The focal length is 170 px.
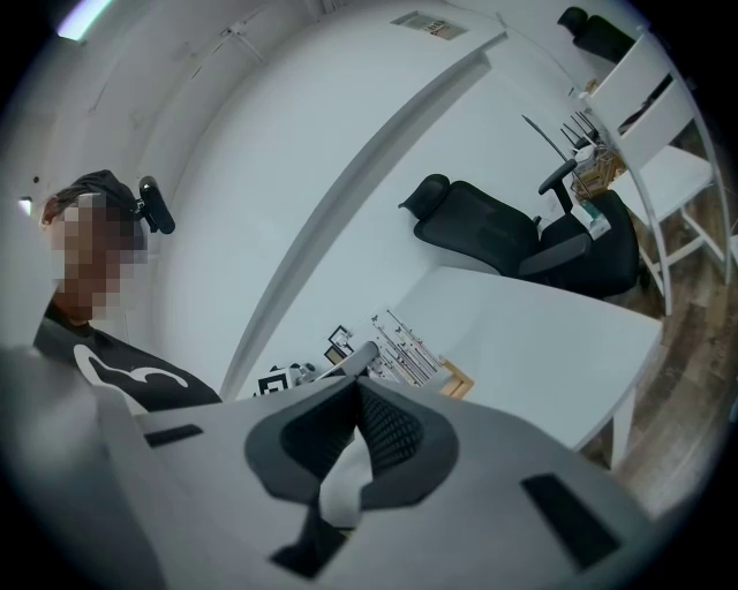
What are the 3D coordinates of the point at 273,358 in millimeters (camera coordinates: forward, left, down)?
(1343, 789, 556)

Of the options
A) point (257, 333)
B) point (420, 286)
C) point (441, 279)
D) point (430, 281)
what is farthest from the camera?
point (257, 333)

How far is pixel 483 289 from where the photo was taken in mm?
385

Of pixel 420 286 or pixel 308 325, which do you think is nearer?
pixel 420 286

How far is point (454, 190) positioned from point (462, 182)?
87 millimetres

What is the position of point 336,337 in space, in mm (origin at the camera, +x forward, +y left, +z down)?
(1160, 205, 294)

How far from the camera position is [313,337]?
121.7 centimetres

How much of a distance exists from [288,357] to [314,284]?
66.7 cm

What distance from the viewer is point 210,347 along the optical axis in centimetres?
132.1

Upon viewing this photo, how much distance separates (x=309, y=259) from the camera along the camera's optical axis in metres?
1.114

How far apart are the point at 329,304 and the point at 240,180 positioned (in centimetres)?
110.4

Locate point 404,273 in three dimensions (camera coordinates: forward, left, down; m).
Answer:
(1.019, -0.226, -0.121)

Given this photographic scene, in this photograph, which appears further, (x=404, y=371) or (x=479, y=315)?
(x=479, y=315)

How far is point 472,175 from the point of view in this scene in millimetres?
825

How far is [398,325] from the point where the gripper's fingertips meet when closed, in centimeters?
17.4

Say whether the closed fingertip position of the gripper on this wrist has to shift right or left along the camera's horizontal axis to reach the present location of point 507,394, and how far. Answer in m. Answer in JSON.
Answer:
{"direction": "right", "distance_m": 0.187}

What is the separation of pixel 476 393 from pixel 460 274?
441mm

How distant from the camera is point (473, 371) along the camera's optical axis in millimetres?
250

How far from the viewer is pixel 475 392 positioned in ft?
0.705

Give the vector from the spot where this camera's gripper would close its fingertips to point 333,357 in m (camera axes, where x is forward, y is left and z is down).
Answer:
(1.080, 0.223, 0.400)

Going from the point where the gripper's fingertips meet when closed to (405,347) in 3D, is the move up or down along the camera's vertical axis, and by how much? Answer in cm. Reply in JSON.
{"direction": "down", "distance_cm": 3.0}

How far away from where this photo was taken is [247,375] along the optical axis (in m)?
1.475

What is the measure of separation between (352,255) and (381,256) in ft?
0.585

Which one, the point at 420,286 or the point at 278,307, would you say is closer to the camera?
the point at 420,286

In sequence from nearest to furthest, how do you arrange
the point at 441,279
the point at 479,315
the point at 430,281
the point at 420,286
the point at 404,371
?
the point at 404,371
the point at 479,315
the point at 441,279
the point at 430,281
the point at 420,286

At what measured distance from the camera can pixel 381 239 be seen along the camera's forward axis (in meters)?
1.007

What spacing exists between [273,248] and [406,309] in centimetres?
86.3
